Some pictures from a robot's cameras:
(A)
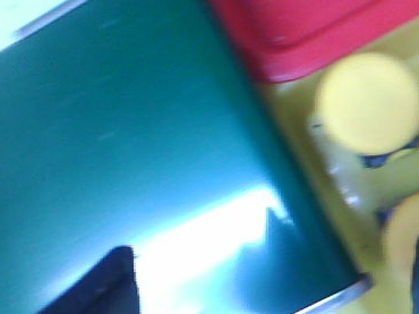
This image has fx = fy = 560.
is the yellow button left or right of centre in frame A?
Right
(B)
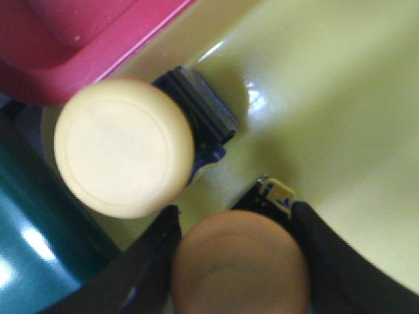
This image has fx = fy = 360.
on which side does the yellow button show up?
Left
